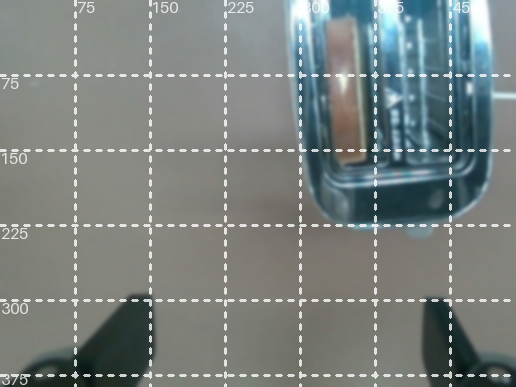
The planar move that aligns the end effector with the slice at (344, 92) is three centimetres right and eight centimetres up.
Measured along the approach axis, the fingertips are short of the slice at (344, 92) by fifteen centimetres.
